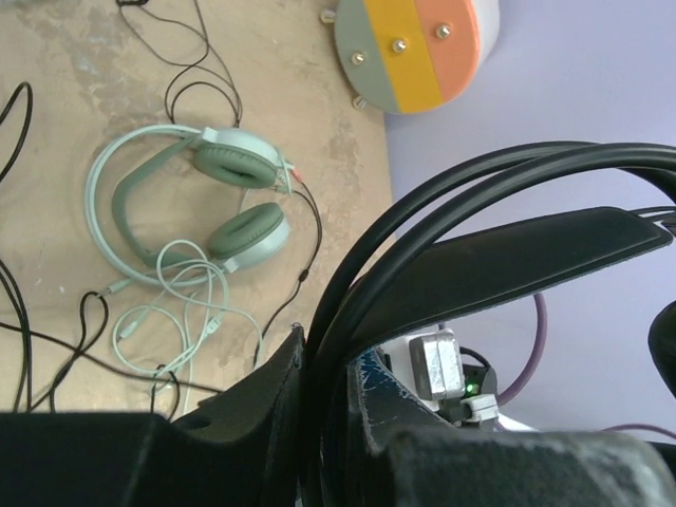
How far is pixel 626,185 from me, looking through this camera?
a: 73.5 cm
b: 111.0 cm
a
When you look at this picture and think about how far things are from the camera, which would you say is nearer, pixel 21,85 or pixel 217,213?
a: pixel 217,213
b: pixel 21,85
b
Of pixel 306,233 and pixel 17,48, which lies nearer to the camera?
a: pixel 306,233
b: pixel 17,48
b
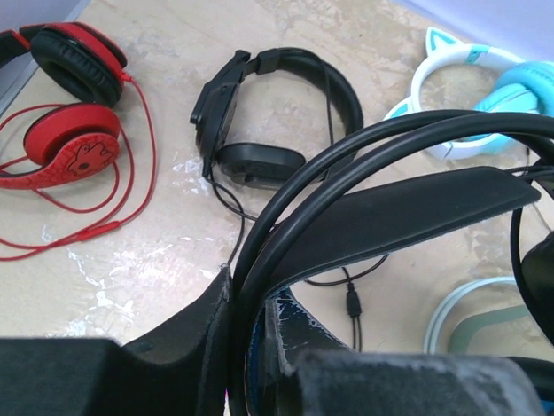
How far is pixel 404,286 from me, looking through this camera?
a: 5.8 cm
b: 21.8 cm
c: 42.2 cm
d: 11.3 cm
c
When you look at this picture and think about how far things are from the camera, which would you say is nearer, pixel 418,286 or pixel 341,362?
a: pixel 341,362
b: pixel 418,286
a
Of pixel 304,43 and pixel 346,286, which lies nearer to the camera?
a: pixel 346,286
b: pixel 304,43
a
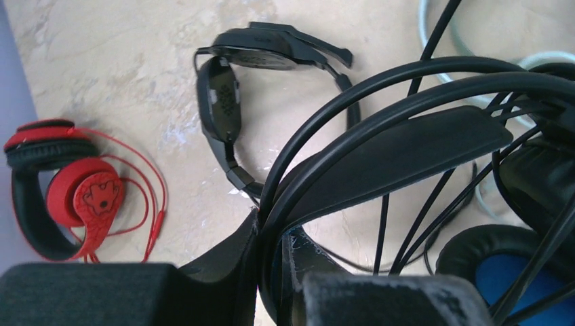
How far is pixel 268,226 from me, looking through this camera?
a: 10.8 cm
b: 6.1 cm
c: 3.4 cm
a
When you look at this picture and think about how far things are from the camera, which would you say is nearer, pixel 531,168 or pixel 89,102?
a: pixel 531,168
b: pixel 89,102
a
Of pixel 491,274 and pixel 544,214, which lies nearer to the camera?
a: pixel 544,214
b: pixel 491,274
a
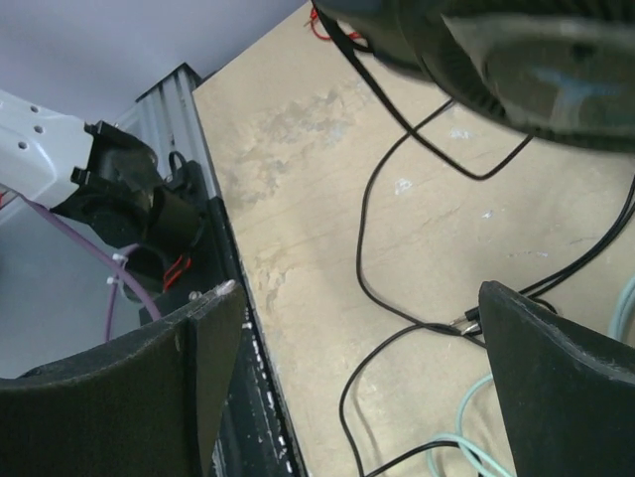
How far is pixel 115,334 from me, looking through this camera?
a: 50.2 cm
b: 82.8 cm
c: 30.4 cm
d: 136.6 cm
a
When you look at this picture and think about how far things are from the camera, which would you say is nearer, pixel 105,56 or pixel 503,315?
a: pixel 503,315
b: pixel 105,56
a
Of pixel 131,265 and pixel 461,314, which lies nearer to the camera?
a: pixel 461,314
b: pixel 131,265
a
